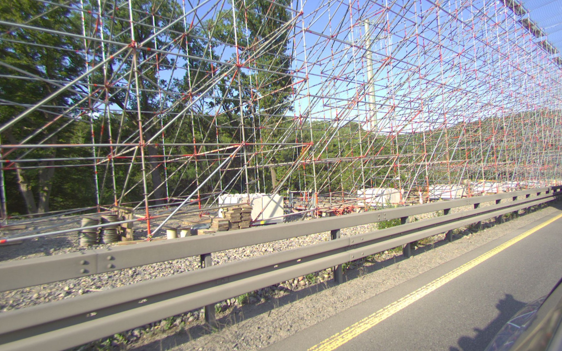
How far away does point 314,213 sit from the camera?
36.4 feet

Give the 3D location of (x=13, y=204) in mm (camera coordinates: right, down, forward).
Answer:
(-26521, 2762, 29396)

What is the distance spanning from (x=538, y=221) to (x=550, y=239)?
295 cm

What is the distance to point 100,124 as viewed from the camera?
93.5 feet

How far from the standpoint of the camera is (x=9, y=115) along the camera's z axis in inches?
852

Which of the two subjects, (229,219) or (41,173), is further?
(41,173)

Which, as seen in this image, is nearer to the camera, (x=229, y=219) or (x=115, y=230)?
(x=229, y=219)

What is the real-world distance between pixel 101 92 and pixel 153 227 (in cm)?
431

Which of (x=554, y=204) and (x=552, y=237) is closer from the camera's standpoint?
(x=552, y=237)

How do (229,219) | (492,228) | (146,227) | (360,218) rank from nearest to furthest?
(229,219) < (492,228) < (146,227) < (360,218)

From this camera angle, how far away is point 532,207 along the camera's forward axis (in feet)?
39.9

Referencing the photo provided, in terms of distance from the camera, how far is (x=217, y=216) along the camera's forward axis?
7.68 m

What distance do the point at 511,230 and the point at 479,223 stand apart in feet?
2.80

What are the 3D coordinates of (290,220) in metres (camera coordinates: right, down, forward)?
(0.30, 1.45, 10.15)

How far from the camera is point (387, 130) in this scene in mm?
18240

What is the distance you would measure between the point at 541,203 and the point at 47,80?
711 inches

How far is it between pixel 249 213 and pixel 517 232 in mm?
6648

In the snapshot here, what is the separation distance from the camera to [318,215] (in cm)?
1165

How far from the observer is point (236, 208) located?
7.53m

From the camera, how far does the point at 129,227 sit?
8864 millimetres

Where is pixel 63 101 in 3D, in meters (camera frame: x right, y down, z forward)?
(-18.16, -5.91, 24.76)

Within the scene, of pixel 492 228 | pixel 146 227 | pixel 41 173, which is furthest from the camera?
pixel 41 173

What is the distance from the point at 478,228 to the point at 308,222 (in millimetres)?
4482
